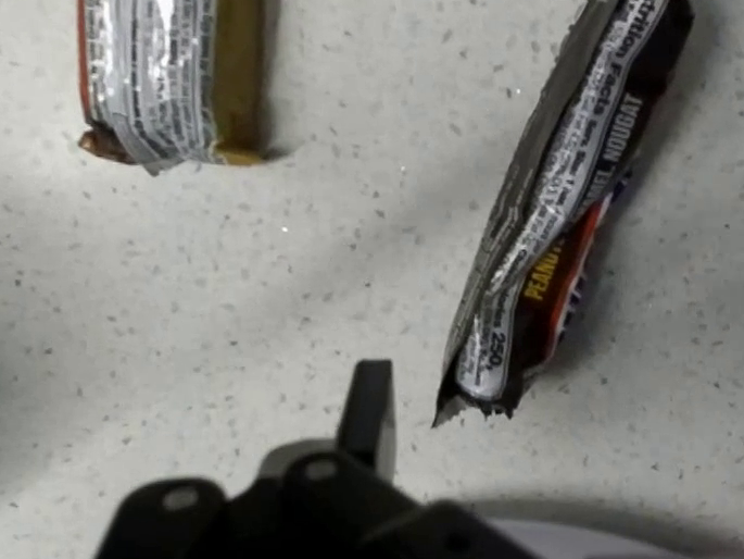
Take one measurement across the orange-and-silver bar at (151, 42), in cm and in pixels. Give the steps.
True size ≈ 4.6 cm
Edge pixels: (80, 44), (264, 41)
Size in the image = √((264 - 80)² + (44 - 41)²) = 184 px
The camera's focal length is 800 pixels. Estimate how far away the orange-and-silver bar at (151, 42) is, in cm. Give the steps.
Depth = focal length × true size / size in the image = 800 × 4.6 / 184 = 20.0 cm
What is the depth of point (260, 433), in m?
0.26
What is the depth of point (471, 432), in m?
0.25
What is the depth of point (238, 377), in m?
0.25
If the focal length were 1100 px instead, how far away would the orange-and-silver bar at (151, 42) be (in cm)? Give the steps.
Depth = focal length × true size / size in the image = 1100 × 4.6 / 184 = 27.5 cm
